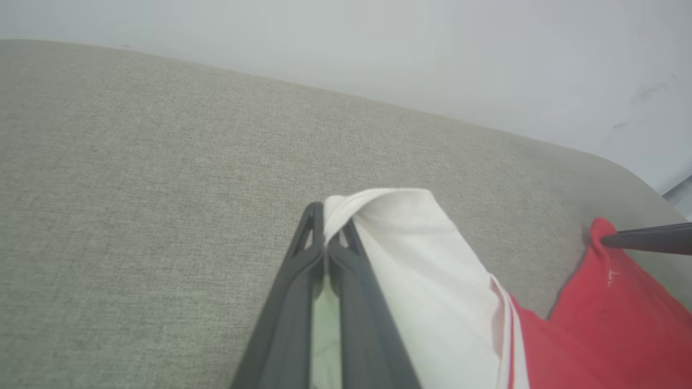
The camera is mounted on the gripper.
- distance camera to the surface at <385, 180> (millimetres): 274
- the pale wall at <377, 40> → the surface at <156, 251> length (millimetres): 496
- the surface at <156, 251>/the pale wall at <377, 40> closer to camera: surface at <156, 251>
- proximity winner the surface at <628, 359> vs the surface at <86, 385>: surface at <86, 385>
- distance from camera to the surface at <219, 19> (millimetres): 468
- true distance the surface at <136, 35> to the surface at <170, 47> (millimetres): 54
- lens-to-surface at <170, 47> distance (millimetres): 492
